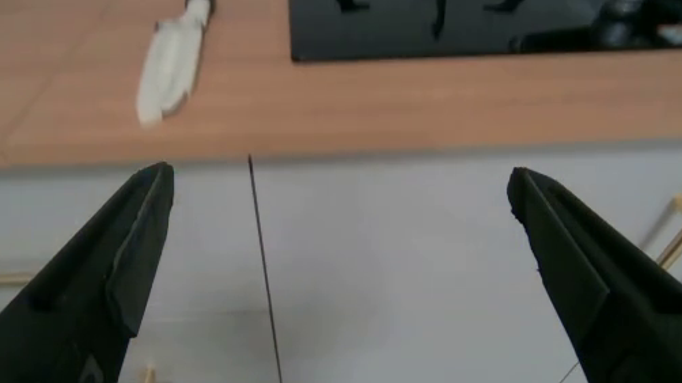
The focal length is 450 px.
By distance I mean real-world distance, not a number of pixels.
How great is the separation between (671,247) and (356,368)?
0.373m

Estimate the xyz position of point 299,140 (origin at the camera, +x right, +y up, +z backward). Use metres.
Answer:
(-0.026, 0.032, -0.275)

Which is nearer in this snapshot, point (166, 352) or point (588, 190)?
point (588, 190)

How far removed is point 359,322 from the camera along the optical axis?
0.489 metres

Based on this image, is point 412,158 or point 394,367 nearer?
point 412,158

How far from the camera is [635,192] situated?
0.355 meters

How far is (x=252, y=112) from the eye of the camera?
285 millimetres

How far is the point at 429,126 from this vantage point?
0.921 ft

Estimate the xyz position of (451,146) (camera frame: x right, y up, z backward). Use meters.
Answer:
(0.070, 0.029, -0.286)

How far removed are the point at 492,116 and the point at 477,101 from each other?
0.057ft

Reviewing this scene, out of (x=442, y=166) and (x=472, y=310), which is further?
(x=472, y=310)

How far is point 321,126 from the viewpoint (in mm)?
278

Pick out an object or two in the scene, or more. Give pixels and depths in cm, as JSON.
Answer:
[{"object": "knife", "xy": [174, 57], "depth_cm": 31.3}]

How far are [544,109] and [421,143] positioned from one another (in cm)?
8.4

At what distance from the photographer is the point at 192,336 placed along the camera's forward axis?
0.483m

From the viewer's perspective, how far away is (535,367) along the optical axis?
633 millimetres

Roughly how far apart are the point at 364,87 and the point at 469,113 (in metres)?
0.072

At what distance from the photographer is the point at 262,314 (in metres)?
0.459
